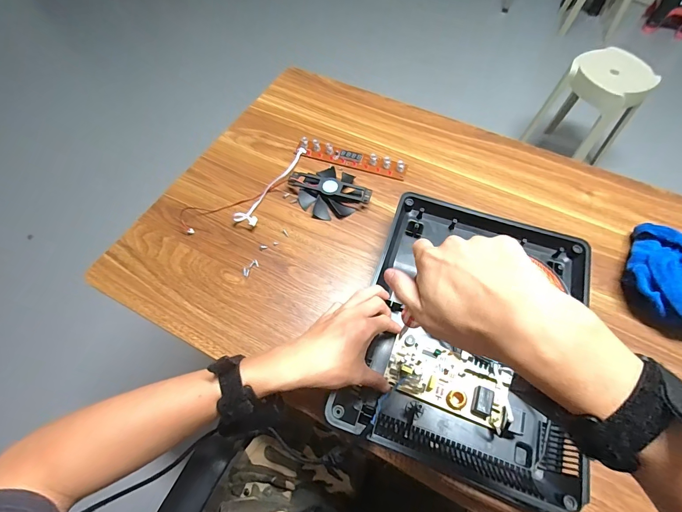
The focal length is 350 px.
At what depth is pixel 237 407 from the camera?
337mm

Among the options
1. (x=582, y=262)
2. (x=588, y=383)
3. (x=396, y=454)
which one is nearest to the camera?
(x=588, y=383)

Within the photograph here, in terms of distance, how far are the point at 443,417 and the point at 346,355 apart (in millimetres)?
150

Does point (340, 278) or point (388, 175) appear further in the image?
point (388, 175)

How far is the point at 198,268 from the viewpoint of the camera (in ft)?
1.750

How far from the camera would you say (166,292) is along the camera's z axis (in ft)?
1.688

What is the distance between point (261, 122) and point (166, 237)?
0.294m

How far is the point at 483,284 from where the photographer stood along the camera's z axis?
0.238 meters

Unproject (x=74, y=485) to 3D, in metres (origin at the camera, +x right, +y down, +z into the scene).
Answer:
(-0.223, 0.192, 0.293)

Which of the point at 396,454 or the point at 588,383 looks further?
the point at 396,454

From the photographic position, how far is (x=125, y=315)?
657 millimetres

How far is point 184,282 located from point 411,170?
422 millimetres

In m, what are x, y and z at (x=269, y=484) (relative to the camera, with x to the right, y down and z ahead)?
(-0.112, 0.357, 0.548)

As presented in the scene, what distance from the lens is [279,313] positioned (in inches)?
19.78

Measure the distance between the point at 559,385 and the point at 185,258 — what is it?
19.94 inches

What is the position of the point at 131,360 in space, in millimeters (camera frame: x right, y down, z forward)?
(-389, 193, 651)

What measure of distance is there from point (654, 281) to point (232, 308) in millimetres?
581

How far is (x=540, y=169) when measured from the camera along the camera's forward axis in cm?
64.4

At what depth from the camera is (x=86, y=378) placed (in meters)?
0.553

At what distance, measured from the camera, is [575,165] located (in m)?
0.646

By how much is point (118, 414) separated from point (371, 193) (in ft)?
1.452

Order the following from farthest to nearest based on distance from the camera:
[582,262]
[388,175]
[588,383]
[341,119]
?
1. [341,119]
2. [388,175]
3. [582,262]
4. [588,383]

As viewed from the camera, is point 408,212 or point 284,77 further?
point 284,77
